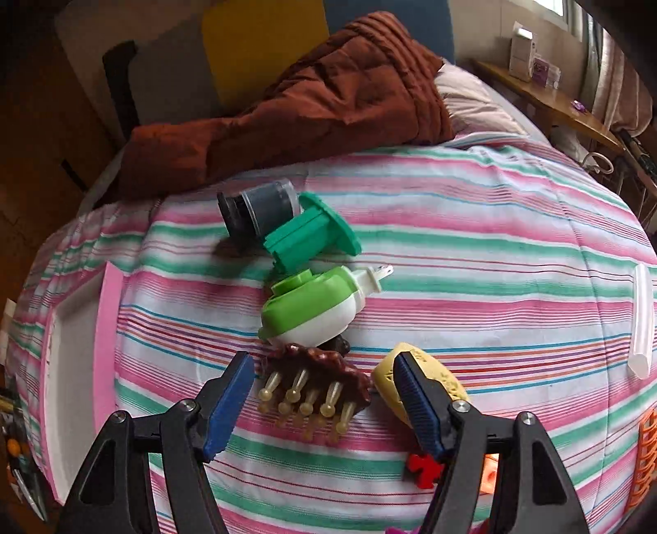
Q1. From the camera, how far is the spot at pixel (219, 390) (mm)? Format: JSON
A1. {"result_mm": 81}

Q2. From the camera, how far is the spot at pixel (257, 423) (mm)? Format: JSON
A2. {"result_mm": 151}

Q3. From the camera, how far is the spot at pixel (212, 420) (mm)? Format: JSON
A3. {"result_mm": 66}

